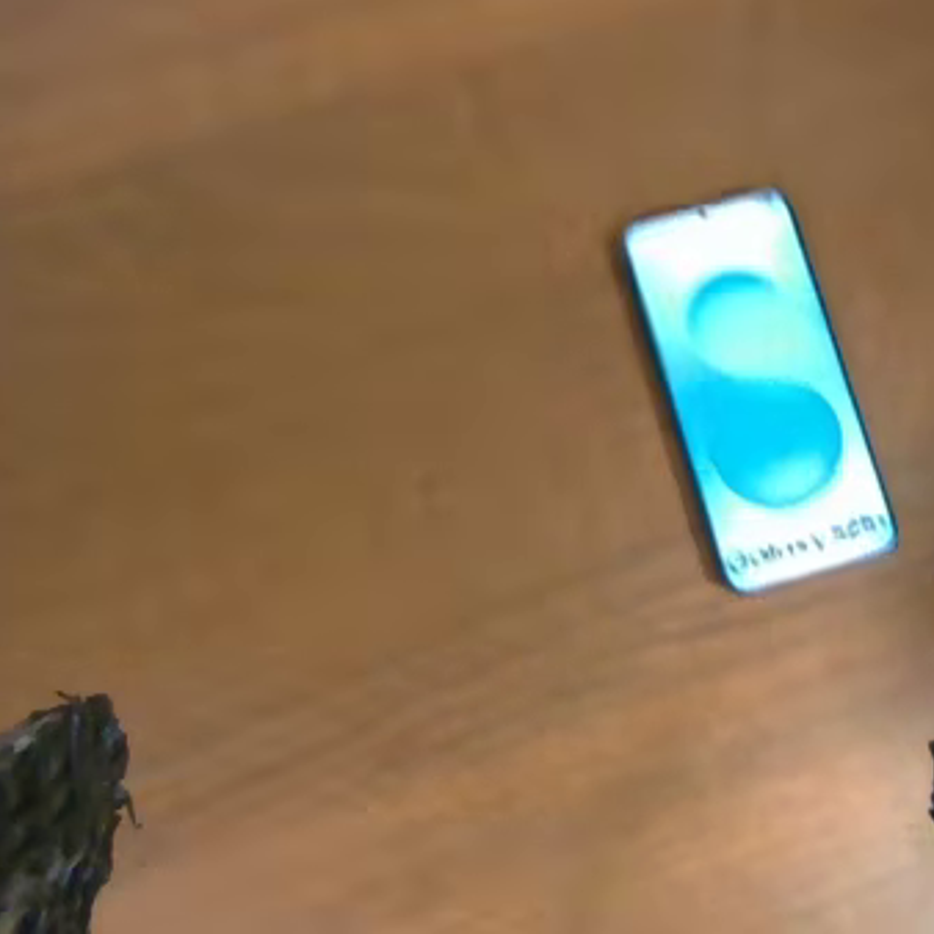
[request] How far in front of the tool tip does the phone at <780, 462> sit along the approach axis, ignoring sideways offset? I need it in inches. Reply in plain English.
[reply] Measured along the approach axis, the fingertips are short of the phone at <780, 462> by 10 inches.
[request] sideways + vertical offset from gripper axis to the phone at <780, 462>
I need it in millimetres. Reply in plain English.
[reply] To line the gripper up with the phone at <780, 462> in its own frame, it should move 96 millimetres to the right and 99 millimetres down.
